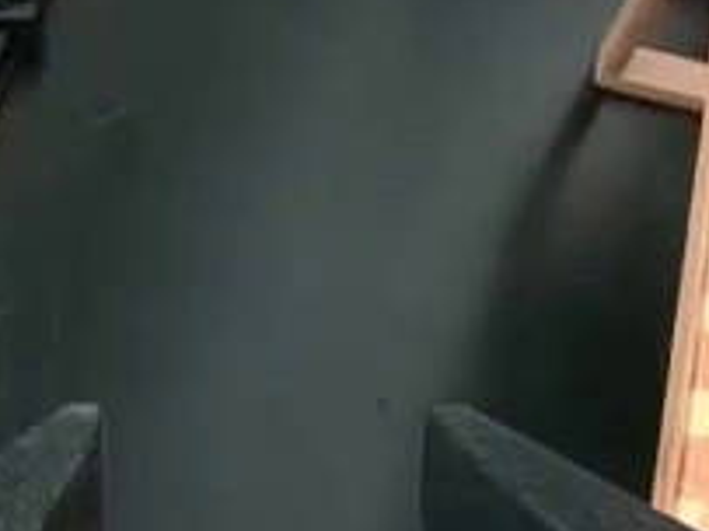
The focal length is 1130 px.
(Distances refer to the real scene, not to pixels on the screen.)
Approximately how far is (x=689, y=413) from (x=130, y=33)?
0.317 m

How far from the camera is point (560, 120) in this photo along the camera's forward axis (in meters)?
0.507

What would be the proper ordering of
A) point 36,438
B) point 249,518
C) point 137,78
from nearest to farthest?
1. point 36,438
2. point 249,518
3. point 137,78

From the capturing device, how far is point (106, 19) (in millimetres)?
499

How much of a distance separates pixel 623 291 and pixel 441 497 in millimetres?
384

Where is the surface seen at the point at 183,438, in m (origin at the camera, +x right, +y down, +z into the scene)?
(-0.065, 0.065, 0.420)

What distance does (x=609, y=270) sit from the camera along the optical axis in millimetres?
478

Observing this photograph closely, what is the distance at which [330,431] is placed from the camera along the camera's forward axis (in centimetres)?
42.9

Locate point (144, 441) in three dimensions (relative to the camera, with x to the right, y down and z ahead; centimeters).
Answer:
(-7.9, 6.6, 41.7)

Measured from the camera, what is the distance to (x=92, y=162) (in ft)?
1.527

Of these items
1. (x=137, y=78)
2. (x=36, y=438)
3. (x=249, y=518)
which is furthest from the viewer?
(x=137, y=78)

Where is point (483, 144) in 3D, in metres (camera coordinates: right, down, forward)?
(0.052, -0.051, 0.496)

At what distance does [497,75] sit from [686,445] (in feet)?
0.900

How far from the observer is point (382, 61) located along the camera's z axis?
0.508 metres

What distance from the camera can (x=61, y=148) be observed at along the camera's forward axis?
1.532 ft

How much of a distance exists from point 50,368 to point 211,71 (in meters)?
0.153

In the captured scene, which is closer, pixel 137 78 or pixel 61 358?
pixel 61 358

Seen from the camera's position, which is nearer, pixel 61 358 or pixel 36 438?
pixel 36 438

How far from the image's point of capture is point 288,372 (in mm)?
438

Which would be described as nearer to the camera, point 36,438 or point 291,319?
point 36,438

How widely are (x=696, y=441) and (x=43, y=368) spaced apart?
24.8 cm

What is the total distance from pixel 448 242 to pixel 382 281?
33 mm

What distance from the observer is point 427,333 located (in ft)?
1.487
